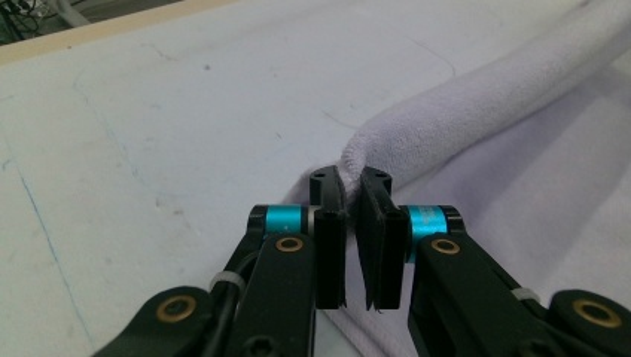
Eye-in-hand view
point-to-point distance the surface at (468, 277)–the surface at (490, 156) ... 18.0 cm.
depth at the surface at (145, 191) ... 19.2 cm.
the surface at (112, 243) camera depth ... 17.0 cm.
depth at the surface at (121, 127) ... 22.2 cm.
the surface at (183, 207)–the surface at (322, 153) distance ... 9.3 cm.
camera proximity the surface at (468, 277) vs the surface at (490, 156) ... The surface at (468, 277).
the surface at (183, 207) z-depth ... 18.7 cm.
